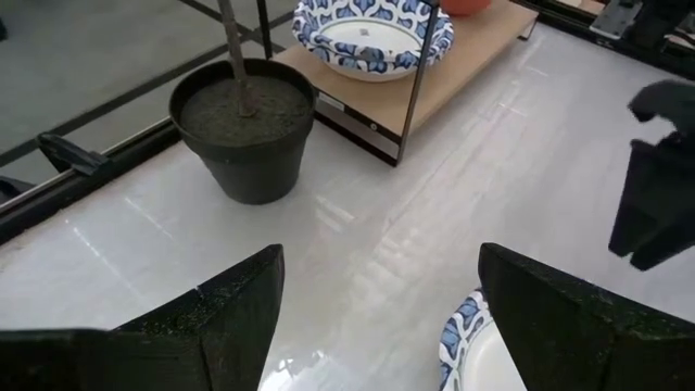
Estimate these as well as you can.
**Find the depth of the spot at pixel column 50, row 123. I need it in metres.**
It's about 1.499m away.

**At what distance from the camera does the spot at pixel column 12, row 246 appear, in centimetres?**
31.0cm or so.

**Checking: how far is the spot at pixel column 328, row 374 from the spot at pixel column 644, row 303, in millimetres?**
302mm or so.

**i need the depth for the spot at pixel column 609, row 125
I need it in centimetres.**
Roughly 48.6cm from the viewpoint.

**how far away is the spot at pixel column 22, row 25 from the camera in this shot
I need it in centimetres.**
I'd estimate 191.1cm.

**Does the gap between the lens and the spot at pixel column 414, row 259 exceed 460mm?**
No

